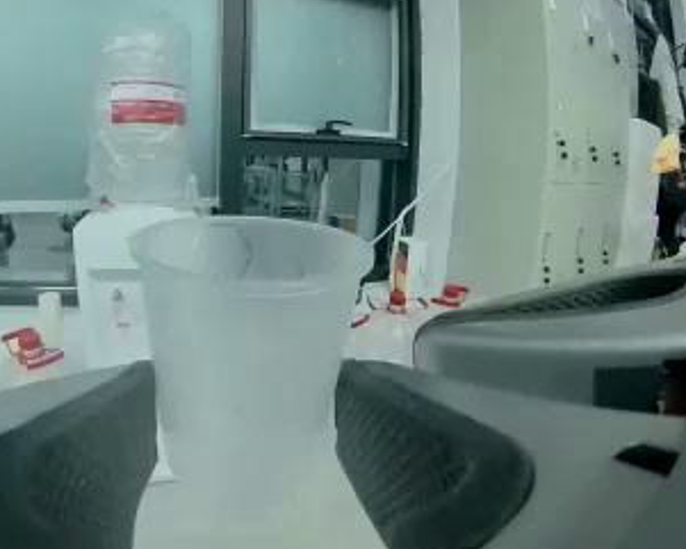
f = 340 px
Operator: Report the point-to-point distance between point (381,99) and the translucent plastic cup near (240,324). Use metres. Leave out the unit.
Robot: 1.76
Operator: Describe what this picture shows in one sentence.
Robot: A gripper with dark textured pads holds a translucent plastic cup, with a water dispenser, a window and a row of lockers behind it.
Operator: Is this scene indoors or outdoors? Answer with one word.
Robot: Indoors
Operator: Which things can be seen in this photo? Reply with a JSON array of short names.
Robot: ["translucent plastic cup", "gripper fingers", "water dispenser", "large water bottle", "red caps", "window", "lockers"]
